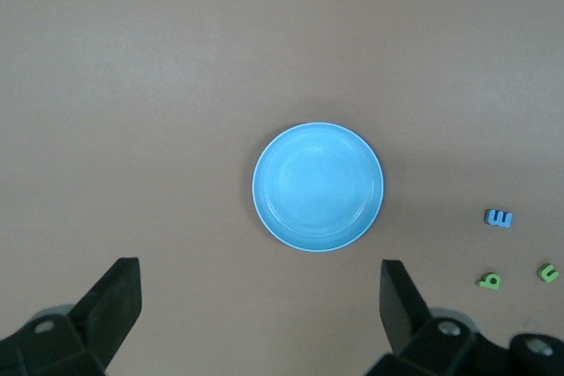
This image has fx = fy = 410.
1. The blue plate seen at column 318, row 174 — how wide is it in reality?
Roughly 199mm.
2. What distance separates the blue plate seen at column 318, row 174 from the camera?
I'd say 639mm.
